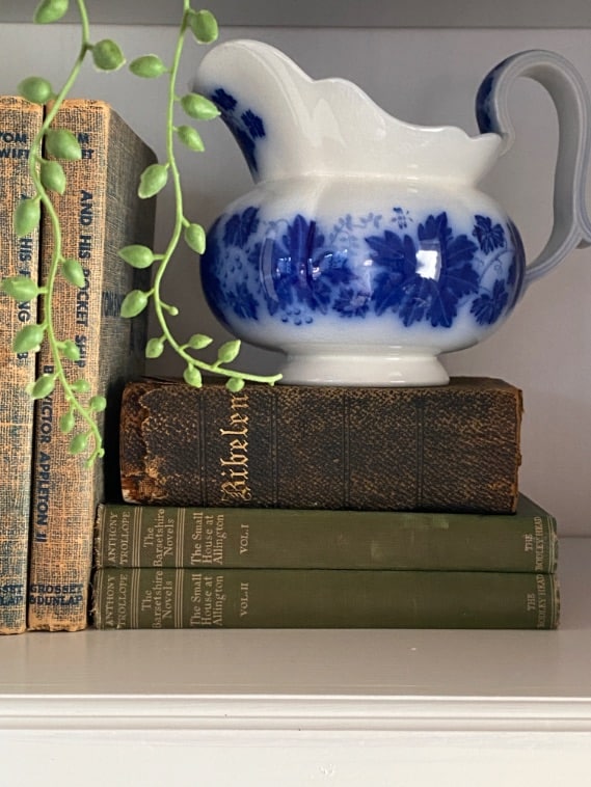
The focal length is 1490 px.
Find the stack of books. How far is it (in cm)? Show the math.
Pixel: (323, 512)
Edges: (99, 509), (554, 518)
Size in pixels = sqrt((554 - 99)^2 + (518 - 509)^2) = 455 px
Real size ≈ 16.9 cm
Depth = focal length * real size / size in pixels = 1490 * 16.9 / 455 = 55.3 cm
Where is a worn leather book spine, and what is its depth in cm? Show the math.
Pixel: (99, 345)
Edges: (57, 627), (111, 112)
Size in pixels = sqrt((111 - 57)^2 + (627 - 112)^2) = 518 px
Real size ≈ 19.0 cm
Depth = focal length * real size / size in pixels = 1490 * 19.0 / 518 = 54.7 cm
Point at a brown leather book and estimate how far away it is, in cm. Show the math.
Pixel: (322, 446)
Edges: (119, 443), (518, 446)
Size in pixels = sqrt((518 - 119)^2 + (446 - 443)^2) = 399 px
Real size ≈ 14.9 cm
Depth = focal length * real size / size in pixels = 1490 * 14.9 / 399 = 55.6 cm
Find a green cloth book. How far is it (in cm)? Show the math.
Pixel: (325, 597)
Edges: (97, 597), (558, 601)
Size in pixels = sqrt((558 - 97)^2 + (601 - 597)^2) = 461 px
Real size ≈ 17.0 cm
Depth = focal length * real size / size in pixels = 1490 * 17.0 / 461 = 54.9 cm
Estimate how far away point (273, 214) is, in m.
0.57
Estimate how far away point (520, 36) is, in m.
0.72
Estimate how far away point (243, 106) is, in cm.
57.0
